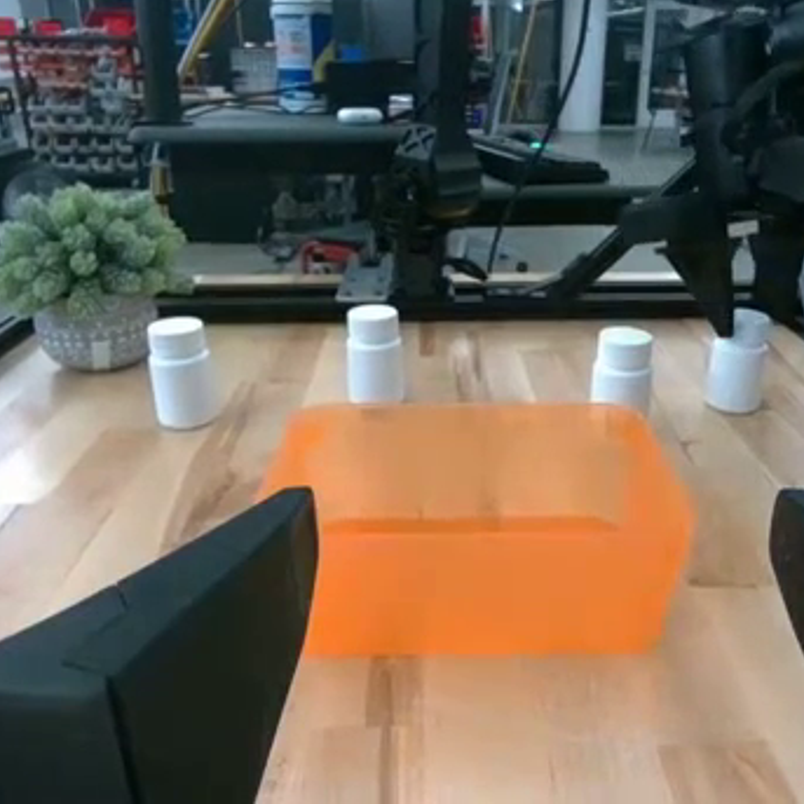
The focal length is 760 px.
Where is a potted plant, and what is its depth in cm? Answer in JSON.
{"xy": [80, 275], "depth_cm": 60.7}
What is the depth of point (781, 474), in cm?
50.0
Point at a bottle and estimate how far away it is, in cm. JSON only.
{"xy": [184, 385], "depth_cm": 54.5}
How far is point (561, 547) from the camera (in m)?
0.322
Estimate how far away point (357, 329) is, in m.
0.554
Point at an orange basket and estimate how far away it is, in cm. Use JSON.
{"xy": [507, 512], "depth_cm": 45.0}
